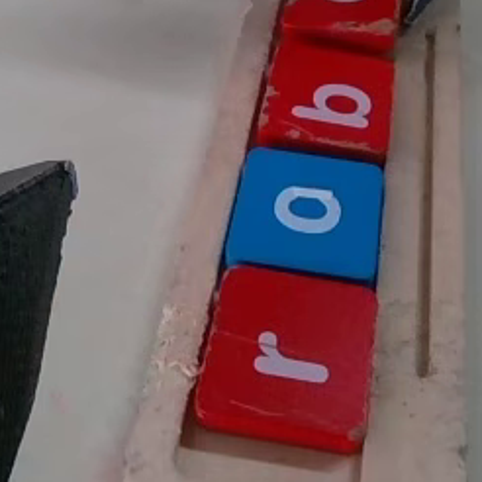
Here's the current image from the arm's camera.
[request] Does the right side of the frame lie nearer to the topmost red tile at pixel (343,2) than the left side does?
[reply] yes
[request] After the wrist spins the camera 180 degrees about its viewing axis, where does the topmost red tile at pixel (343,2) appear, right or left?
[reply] left
